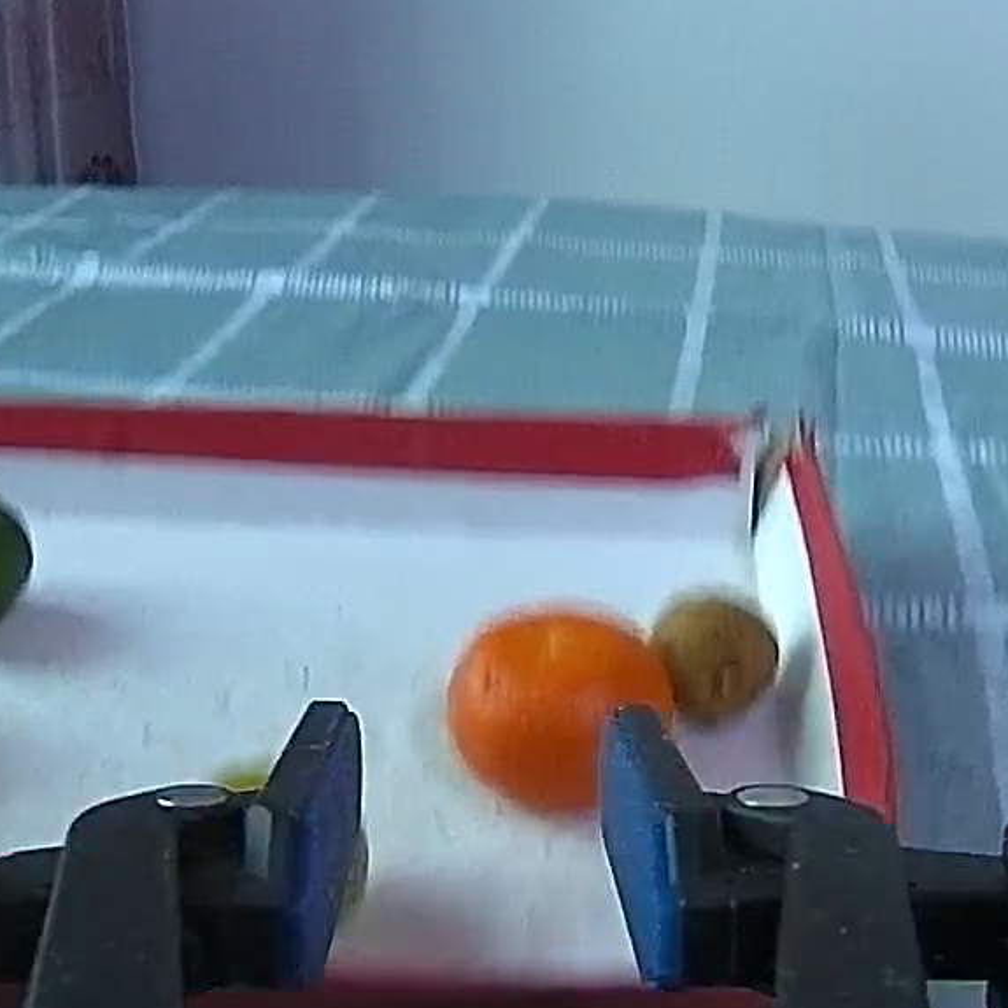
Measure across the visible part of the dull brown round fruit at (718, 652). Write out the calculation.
Actual size ≈ 2.8 cm
Edges: (695, 593), (742, 712)
Size in the image = √((742 − 695)² + (712 − 593)²) = 128 px
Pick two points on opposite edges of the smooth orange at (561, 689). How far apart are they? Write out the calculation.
Actual size ≈ 4.1 cm
Edges: (484, 783), (618, 622)
Size in the image = √((618 − 484)² + (783 − 622)²) = 209 px
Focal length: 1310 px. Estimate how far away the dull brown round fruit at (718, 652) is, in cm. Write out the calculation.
Depth = focal length × actual size ÷ size in the image = 1310 × 2.8 ÷ 128 = 28.7 cm
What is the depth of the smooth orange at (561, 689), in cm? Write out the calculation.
Depth = focal length × actual size ÷ size in the image = 1310 × 4.1 ÷ 209 = 25.7 cm
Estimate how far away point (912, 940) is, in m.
0.073
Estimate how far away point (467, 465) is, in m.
0.353
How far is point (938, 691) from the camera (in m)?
0.291
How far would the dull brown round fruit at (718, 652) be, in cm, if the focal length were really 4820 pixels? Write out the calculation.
Depth = focal length × actual size ÷ size in the image = 4820 × 2.8 ÷ 128 = 105.4 cm
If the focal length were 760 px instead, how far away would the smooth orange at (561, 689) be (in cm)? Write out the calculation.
Depth = focal length × actual size ÷ size in the image = 760 × 4.1 ÷ 209 = 14.9 cm
